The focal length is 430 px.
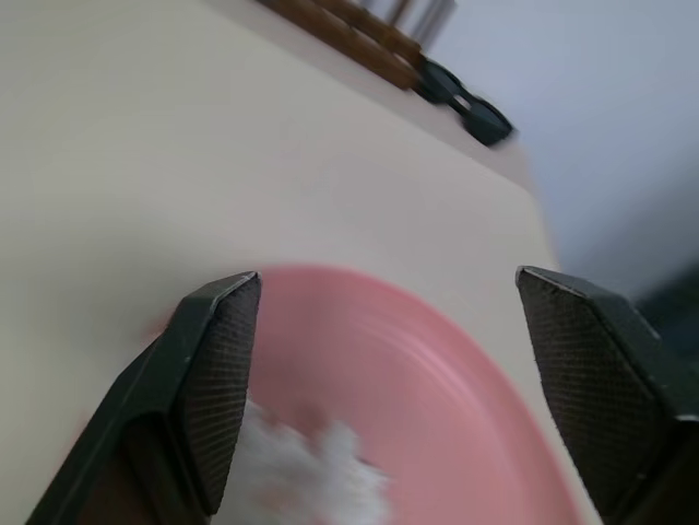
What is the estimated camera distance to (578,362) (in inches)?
2.90

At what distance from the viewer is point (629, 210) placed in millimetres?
794

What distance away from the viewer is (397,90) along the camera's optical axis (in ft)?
1.649

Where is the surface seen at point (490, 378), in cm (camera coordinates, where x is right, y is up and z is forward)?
(7.5, -6.0, 22.2)

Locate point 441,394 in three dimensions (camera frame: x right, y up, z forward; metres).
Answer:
(0.048, -0.066, 0.216)

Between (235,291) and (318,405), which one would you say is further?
(318,405)

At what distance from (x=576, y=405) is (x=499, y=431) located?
0.504 ft

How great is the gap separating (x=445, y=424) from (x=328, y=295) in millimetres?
83

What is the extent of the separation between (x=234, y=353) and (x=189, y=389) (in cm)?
2.0

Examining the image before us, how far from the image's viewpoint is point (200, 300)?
74mm

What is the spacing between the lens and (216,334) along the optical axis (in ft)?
0.234

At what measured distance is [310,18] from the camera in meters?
0.467

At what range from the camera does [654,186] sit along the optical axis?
76.6 cm

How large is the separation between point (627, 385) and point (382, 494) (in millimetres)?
125

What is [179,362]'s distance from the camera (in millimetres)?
62

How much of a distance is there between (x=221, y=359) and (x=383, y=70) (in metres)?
0.487

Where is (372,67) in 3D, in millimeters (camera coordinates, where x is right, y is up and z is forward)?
(31, 222, 491)

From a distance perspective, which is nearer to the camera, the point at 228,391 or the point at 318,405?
the point at 228,391

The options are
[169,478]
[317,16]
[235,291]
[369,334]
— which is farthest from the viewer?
[317,16]

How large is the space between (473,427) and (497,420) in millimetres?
14

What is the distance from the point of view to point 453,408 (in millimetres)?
214

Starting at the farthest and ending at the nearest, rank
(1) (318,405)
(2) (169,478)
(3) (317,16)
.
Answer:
1. (3) (317,16)
2. (1) (318,405)
3. (2) (169,478)
